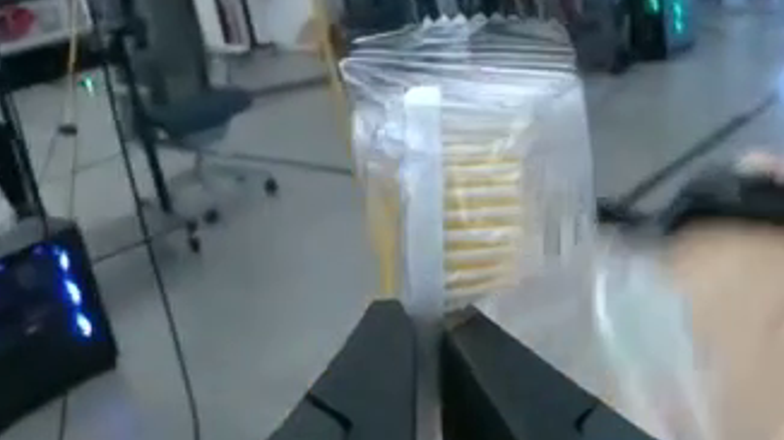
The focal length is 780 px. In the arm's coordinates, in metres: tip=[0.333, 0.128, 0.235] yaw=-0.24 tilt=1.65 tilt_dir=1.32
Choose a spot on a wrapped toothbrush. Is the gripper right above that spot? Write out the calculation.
Wrapped toothbrush: pixel (472, 188)
Going straight down, the gripper lands at: (424, 330)
Gap right in the picture ≈ 0.009 m
Gap up in the picture ≈ -0.006 m, after correcting for the viewing angle (in raw pixels, the point is above the landing spot)
Picture right, in the arm's axes = (cos(yaw), sin(yaw)) = (cos(-0.24), sin(-0.24)) = (0.971, -0.238)
Picture up, in the arm's axes = (-sin(yaw), cos(yaw)) = (0.238, 0.971)
Move = gap right * picture right + gap up * picture up = 0.009 * (0.971, -0.238) + (-0.006) * (0.238, 0.971) = (0.007, -0.008) m
Target = tip + move = (0.333, 0.128) + (0.007, -0.008) = (0.340, 0.120) m
Length of the move = sqrt(0.007^2 + (-0.008)^2) = 0.011 m
Lined up (within 0.02 m)? 0.011 < 0.02, so yes
